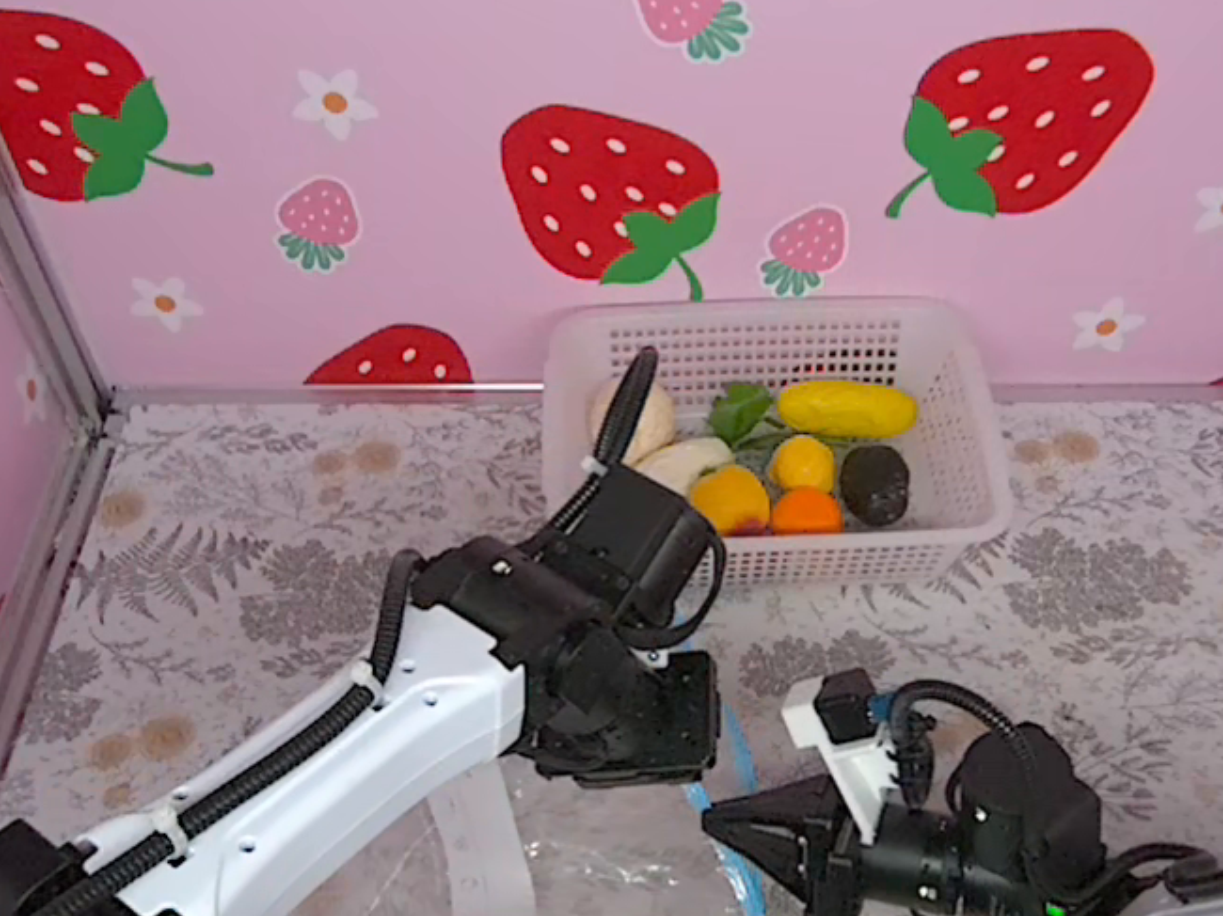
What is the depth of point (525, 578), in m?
0.604
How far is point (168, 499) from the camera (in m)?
1.169
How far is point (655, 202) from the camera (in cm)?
113.6
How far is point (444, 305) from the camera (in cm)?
121.3
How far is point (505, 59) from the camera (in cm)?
102.9
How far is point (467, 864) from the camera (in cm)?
89.3
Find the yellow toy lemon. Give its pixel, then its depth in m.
(802, 465), 1.133 m
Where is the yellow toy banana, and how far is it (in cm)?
(830, 409), 116.8 cm
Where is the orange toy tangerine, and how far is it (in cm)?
(802, 508), 111.0 cm
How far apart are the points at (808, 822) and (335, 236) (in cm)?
66.6
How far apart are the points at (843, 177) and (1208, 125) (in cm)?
28.5
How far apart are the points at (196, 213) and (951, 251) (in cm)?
62.3
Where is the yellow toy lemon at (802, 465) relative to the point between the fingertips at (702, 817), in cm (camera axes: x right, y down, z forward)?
8.9, -22.7, 30.0
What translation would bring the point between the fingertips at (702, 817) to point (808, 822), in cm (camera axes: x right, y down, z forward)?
5.9, -0.8, -5.3
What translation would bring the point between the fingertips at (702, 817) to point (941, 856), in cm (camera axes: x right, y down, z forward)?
13.1, 0.8, -6.8
